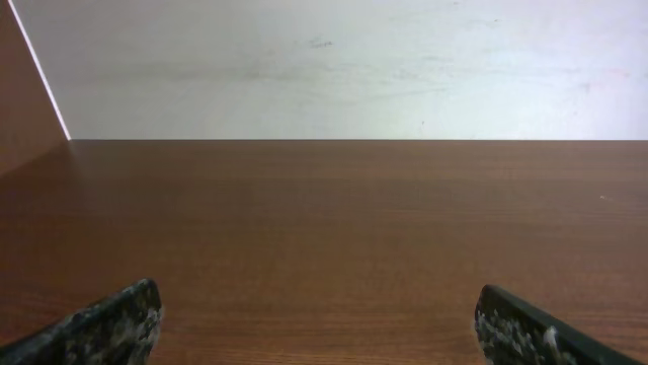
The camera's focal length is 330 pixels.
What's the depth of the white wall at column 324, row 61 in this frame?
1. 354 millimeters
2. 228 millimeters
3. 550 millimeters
3

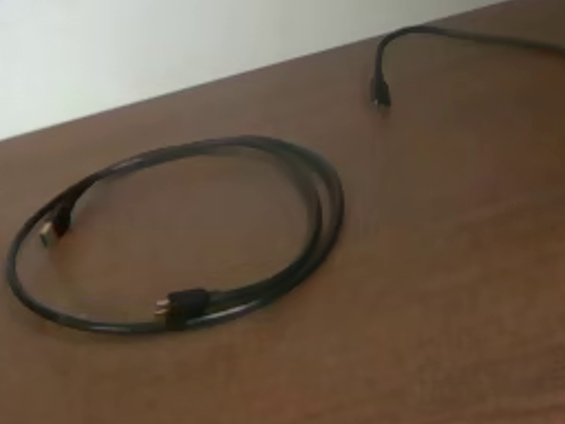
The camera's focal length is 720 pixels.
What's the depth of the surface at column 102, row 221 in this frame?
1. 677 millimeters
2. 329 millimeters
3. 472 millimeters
3

